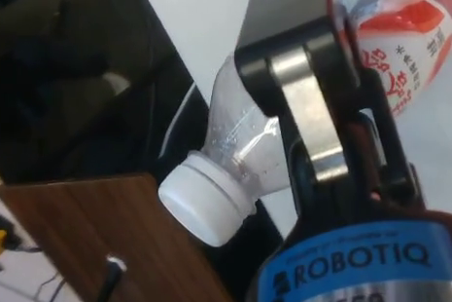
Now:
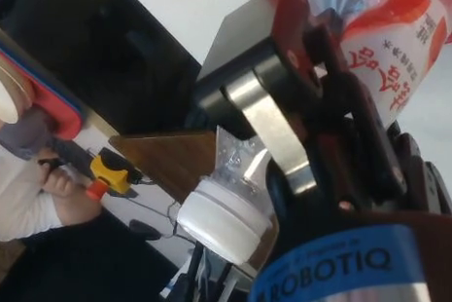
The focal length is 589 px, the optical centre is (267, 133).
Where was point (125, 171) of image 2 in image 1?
[4, 233]
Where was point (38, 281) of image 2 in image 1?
out of view
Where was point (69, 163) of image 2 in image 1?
out of view
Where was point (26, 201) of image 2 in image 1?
out of view
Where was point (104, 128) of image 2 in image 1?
out of view
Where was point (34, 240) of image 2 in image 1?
out of view
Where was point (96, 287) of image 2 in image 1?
out of view
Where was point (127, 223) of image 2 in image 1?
out of view
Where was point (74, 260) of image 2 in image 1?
out of view
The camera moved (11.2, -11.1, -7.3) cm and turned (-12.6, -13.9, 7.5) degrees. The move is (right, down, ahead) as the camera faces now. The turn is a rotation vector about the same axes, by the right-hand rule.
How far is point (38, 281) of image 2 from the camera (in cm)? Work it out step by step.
In image 1: out of view, so can't triangulate
Depth by eye ~ 301.4 cm
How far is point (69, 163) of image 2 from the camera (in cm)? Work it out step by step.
In image 1: out of view, so can't triangulate
Depth by eye ~ 152.7 cm
